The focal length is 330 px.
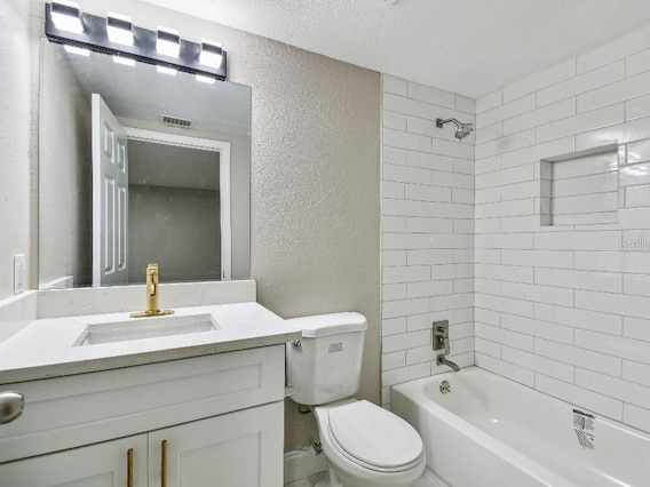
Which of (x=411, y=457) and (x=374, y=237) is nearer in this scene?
(x=411, y=457)

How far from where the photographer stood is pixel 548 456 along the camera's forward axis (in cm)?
178

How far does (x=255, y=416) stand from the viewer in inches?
41.5

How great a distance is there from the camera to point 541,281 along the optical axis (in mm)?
1957

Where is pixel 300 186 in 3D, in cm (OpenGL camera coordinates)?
(-13, 30, -174)

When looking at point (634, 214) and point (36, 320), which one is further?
point (634, 214)

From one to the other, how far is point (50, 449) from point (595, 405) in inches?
89.6

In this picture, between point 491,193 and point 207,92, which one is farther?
point 491,193

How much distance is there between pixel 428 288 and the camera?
7.08 ft

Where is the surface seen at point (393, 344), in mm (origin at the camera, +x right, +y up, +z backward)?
(413, -618, -2032)

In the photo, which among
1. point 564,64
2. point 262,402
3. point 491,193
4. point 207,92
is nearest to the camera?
point 262,402

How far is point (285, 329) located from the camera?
111cm

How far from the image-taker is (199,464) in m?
0.97

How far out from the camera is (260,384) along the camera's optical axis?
1.06m

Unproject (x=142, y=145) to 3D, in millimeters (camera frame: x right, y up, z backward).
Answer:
(-797, 426, -1437)

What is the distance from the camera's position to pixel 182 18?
1471 mm

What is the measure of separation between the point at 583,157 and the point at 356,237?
1334mm

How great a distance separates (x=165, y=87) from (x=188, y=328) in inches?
41.7

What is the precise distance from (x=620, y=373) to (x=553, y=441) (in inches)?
20.6

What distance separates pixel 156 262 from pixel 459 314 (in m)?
1.90

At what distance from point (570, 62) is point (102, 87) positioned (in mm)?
2330

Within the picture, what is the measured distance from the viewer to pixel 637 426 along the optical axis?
1.57m

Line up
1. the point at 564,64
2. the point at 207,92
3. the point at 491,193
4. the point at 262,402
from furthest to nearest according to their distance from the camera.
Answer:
the point at 491,193 > the point at 564,64 > the point at 207,92 > the point at 262,402
